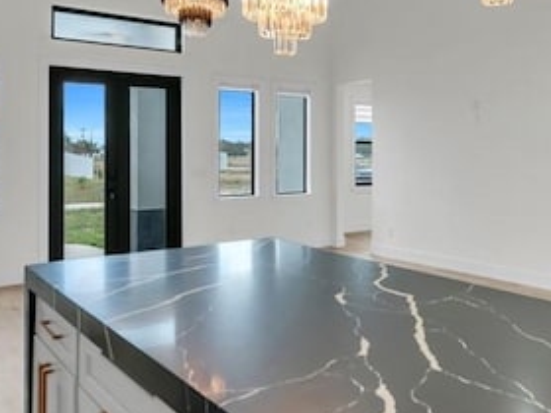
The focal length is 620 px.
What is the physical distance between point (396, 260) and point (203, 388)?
650 cm

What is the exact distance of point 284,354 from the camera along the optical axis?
1.44 m

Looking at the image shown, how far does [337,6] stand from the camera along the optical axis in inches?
323

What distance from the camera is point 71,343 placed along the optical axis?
2.10 m

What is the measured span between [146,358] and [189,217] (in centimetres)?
631

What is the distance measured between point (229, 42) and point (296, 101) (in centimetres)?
129

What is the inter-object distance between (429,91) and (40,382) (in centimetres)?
559

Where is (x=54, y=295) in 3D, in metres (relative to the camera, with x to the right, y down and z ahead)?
(-0.69, 0.28, 2.20)

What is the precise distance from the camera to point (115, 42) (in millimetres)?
7180

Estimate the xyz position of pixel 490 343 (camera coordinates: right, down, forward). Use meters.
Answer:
(0.52, 0.33, 1.46)

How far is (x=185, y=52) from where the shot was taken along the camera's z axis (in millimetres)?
7498

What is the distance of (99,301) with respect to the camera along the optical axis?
6.51 ft

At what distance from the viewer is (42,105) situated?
268 inches

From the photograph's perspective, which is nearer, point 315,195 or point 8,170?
point 8,170

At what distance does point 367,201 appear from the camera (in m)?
10.2

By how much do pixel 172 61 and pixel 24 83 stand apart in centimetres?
154

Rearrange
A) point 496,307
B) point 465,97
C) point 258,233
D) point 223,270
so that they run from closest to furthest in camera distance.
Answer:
point 496,307
point 223,270
point 465,97
point 258,233

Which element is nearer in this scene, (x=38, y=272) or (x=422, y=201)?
(x=38, y=272)

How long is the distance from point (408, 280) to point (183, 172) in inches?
226

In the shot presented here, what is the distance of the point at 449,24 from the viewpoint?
659cm

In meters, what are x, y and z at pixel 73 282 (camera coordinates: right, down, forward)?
(-0.65, 0.24, 2.27)

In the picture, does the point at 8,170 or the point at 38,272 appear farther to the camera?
the point at 8,170

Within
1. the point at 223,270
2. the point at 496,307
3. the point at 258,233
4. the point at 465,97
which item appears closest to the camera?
the point at 496,307
